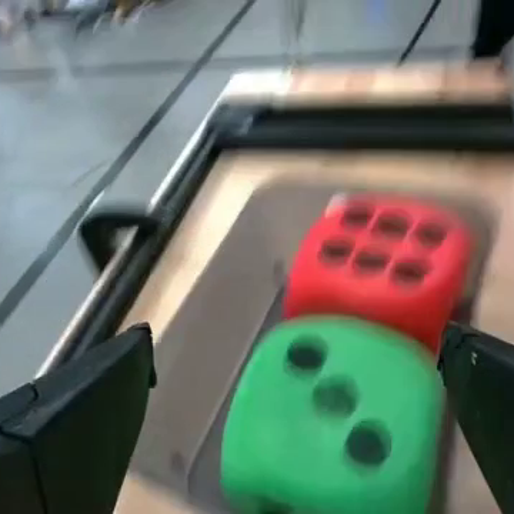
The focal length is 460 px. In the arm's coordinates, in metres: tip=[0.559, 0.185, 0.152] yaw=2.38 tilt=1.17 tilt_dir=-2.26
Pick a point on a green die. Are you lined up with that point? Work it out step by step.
Green die: at (331, 416)
Spot straight below the gripper: (325, 471)
Offset right in the picture ≈ 0.005 m
Offset up in the picture ≈ 0.020 m
Picture right, in the arm's axes = (cos(yaw), sin(yaw)) = (cos(2.38), sin(2.38)) = (-0.724, 0.690)
Picture up, in the arm's axes = (-sin(yaw), cos(yaw)) = (-0.690, -0.724)
Move = offset right × picture right + offset up × picture up = 0.005 × (-0.724, 0.690) + 0.020 × (-0.690, -0.724) = (-0.017, -0.011) m
Goal = tip + move = (0.559, 0.185) + (-0.017, -0.011) = (0.542, 0.174) m
Distance to move = √((-0.017)² + (-0.011)²) = 0.02025 m
Lined up (within 0.02 m)? 0.02025 ≥ 0.02, so no
